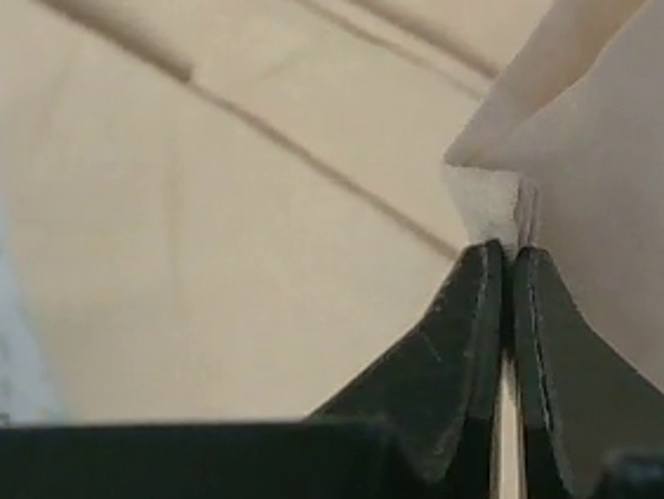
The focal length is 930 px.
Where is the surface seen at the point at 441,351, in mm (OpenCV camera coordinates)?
(12, 11, 99)

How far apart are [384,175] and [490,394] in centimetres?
28.2

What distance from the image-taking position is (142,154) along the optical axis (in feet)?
1.40

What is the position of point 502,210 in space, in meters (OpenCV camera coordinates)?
(0.029, -0.006, 0.154)

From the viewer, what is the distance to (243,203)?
1.334ft

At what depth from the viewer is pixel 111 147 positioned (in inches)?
17.12

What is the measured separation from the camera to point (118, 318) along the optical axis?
0.46m

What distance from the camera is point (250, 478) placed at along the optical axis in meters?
0.04

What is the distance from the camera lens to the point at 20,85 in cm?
45.4

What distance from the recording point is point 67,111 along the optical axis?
44.3 cm

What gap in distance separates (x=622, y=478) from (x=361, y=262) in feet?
1.15

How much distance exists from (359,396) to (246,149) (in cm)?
31.6

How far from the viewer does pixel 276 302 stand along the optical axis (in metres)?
0.41

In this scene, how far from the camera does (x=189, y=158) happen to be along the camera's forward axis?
0.41m

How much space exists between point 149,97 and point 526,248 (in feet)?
1.00

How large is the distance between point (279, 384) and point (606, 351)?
13.17 inches

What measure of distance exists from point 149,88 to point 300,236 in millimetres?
93

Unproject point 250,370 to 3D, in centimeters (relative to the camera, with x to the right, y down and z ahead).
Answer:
(-3.4, 5.3, 43.0)
